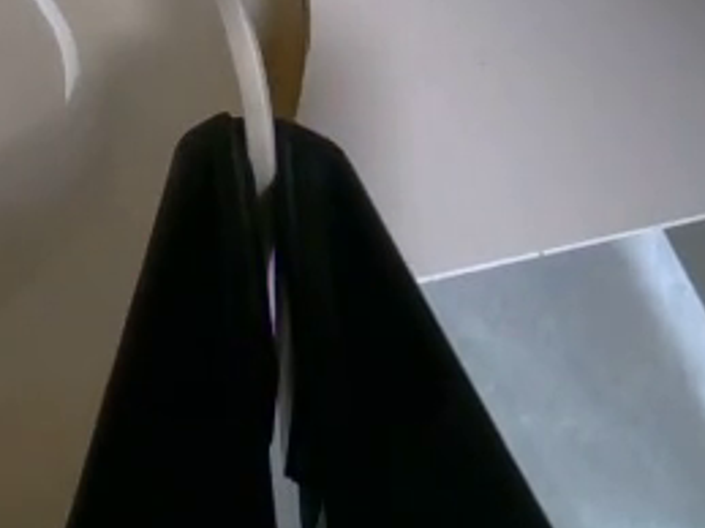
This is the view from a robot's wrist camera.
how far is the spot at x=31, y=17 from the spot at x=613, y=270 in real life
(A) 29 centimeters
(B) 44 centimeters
(B)
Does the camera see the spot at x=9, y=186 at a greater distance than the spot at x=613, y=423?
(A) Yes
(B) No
(B)
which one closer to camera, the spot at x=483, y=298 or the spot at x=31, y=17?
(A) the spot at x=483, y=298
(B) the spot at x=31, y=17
(B)
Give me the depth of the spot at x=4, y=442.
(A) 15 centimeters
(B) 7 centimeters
(A)
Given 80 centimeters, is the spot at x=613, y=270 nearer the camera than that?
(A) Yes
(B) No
(A)
